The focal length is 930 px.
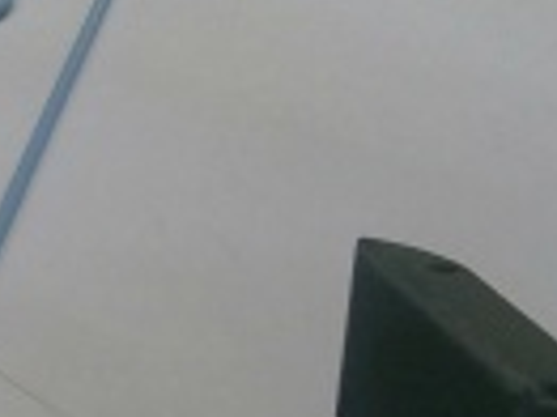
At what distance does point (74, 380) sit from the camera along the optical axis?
8.66 inches

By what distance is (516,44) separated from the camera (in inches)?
12.88

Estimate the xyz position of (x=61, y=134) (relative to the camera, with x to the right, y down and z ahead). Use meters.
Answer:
(-0.067, -0.023, 0.282)

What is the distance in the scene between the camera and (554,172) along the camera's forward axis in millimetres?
286

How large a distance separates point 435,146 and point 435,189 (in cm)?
1.8

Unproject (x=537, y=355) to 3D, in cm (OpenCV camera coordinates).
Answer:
(2.1, 1.3, 8.5)

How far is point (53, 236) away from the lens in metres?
0.253

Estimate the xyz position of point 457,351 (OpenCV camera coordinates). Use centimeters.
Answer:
(1.5, 1.3, 8.6)

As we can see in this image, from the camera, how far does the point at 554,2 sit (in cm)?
34.6

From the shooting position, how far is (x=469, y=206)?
0.897ft

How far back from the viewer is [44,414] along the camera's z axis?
213 millimetres

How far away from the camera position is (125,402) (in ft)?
0.715

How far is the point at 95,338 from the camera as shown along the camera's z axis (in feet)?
0.753
